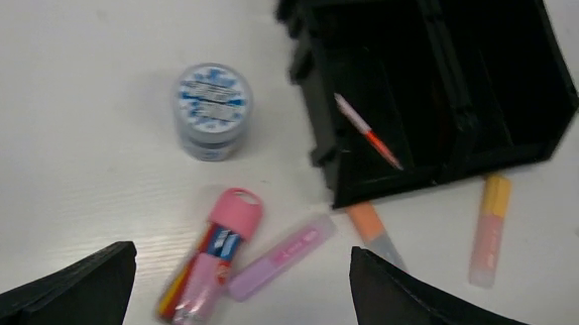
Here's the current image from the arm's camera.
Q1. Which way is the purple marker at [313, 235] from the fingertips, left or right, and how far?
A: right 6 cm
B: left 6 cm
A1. A

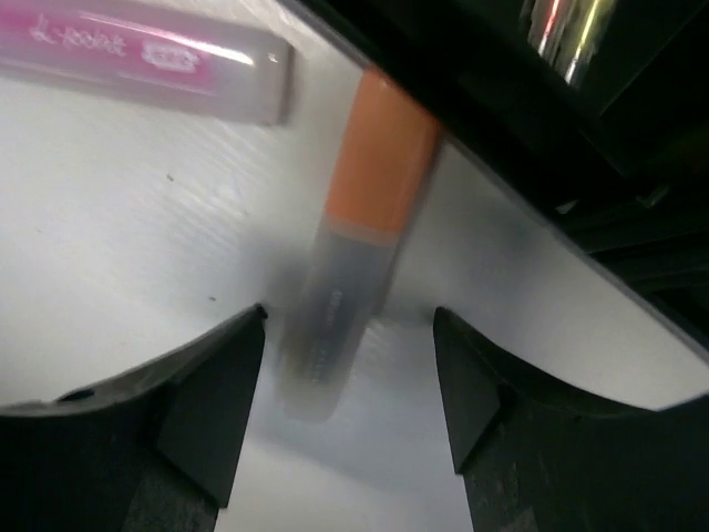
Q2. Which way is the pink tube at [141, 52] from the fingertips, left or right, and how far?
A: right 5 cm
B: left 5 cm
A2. B

